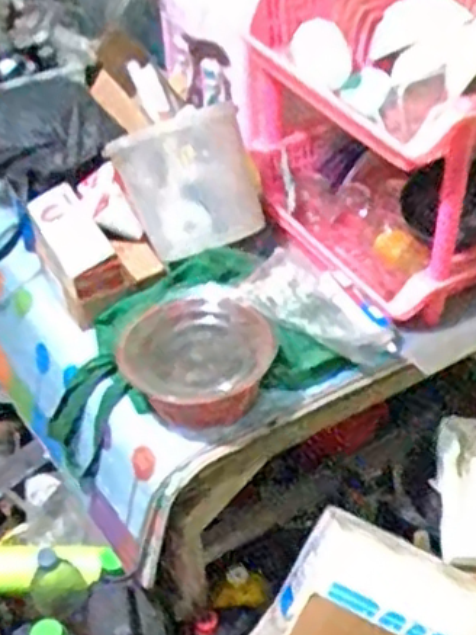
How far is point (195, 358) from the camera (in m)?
1.135
